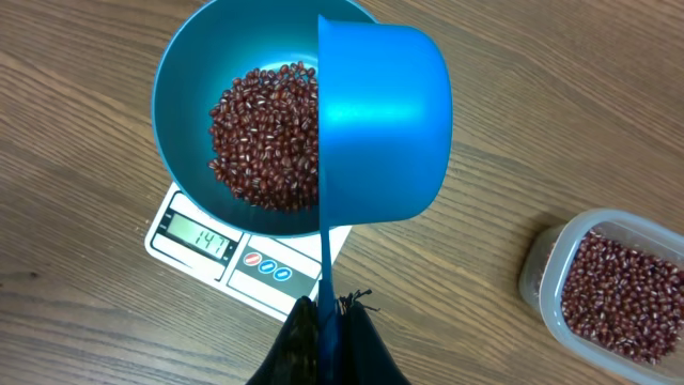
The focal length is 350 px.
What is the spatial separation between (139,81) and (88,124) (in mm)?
60

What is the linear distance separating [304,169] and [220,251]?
10.9cm

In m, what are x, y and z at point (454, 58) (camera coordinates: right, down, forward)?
(0.114, -0.131, 0.341)

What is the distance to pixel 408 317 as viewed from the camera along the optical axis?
12.75 inches

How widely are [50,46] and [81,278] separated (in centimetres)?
21.2

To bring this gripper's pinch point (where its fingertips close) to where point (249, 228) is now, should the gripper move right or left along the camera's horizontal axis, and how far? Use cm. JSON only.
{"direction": "left", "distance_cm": 5.7}

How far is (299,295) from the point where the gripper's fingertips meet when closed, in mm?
216

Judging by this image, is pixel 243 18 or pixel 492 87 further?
pixel 492 87

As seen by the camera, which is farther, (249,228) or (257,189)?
(257,189)

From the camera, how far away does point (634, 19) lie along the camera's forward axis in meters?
0.359

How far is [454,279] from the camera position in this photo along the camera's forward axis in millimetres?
329

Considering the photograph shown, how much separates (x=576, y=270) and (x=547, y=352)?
0.282 feet

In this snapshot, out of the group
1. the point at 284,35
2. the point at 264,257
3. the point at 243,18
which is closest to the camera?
the point at 243,18

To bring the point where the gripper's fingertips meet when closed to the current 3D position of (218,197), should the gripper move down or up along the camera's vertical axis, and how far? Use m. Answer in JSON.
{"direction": "up", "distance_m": 0.030}

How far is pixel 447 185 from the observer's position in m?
0.334

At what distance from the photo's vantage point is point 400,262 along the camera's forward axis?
1.069ft

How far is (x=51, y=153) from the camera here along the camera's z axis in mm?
307

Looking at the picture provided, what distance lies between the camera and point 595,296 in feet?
1.026

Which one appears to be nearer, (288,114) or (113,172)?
(288,114)

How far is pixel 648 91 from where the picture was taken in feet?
1.168

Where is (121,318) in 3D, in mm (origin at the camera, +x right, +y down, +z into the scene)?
(-193, 113, 304)

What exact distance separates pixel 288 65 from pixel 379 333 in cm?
25.1

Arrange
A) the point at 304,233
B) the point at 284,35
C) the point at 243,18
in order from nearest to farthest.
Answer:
1. the point at 304,233
2. the point at 243,18
3. the point at 284,35

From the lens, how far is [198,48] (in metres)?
0.238

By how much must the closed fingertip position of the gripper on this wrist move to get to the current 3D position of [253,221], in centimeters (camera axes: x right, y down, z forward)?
(-5.9, -1.3, 14.4)

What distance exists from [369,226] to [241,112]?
15.1 centimetres

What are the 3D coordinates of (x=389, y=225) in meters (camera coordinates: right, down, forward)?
(0.047, 0.032, 0.326)
